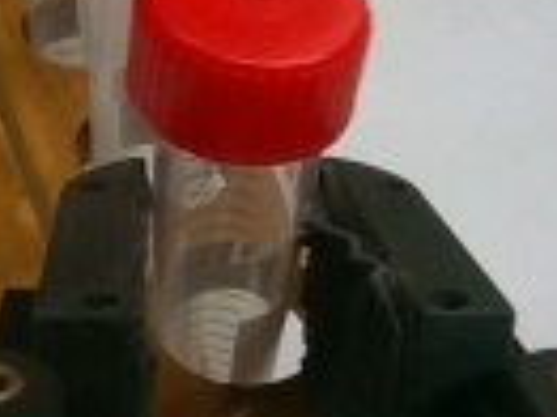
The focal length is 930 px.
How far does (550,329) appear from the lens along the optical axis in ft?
0.774

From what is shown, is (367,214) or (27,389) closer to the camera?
(27,389)

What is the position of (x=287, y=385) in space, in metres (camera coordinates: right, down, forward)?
(0.001, 0.018, 0.097)

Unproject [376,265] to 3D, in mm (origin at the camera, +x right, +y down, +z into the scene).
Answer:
(8, 5, 82)

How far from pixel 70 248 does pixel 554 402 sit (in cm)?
4.1

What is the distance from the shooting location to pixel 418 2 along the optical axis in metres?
0.329

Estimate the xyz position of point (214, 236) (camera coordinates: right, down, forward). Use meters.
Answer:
(-0.006, 0.002, 0.083)

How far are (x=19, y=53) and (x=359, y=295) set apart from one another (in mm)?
81

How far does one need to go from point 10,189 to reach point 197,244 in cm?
14.5

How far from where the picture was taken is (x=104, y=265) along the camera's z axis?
0.079 metres

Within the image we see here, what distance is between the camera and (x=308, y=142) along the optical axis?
2.94 inches

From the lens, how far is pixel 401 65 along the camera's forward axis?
11.87 inches

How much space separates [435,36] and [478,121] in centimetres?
4.2

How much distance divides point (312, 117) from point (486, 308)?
0.068ft

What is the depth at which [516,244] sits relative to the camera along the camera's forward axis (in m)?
0.254

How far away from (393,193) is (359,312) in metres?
0.017

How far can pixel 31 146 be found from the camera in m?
0.121

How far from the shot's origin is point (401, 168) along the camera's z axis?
268 millimetres

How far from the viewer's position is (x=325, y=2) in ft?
0.238
